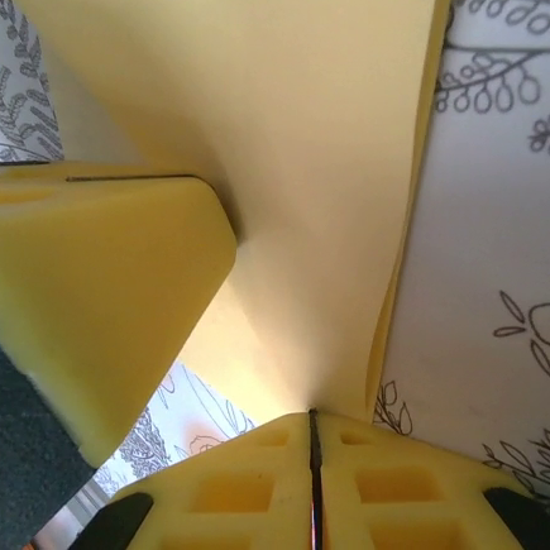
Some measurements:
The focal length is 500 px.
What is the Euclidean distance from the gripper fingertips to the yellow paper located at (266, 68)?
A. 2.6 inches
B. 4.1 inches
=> A.
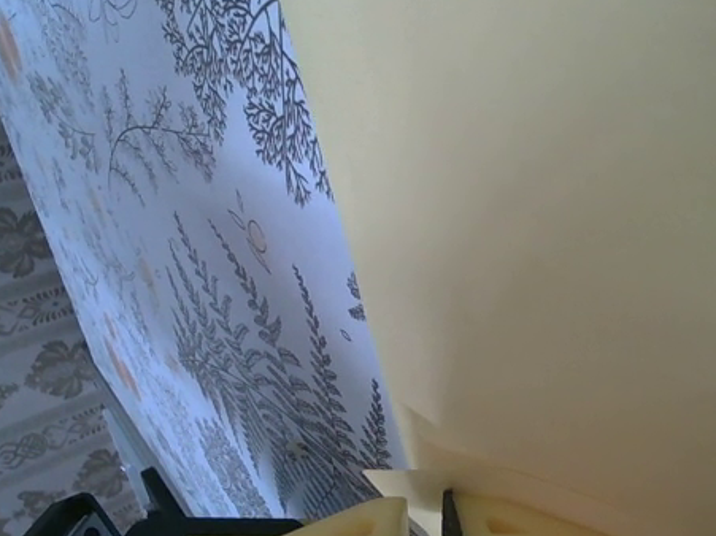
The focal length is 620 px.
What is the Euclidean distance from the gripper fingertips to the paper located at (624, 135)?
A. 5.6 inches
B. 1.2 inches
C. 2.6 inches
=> C.
